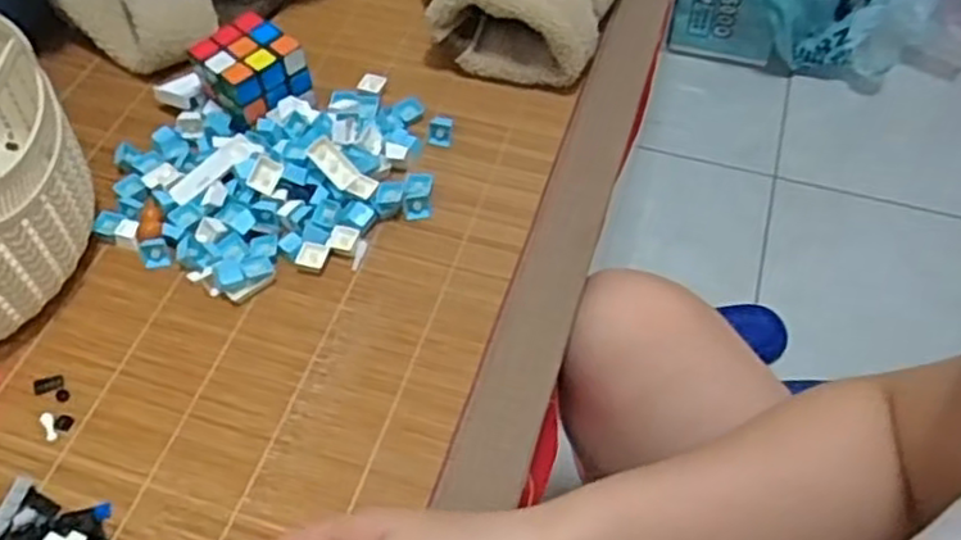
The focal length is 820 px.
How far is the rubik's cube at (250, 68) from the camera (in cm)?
60.6
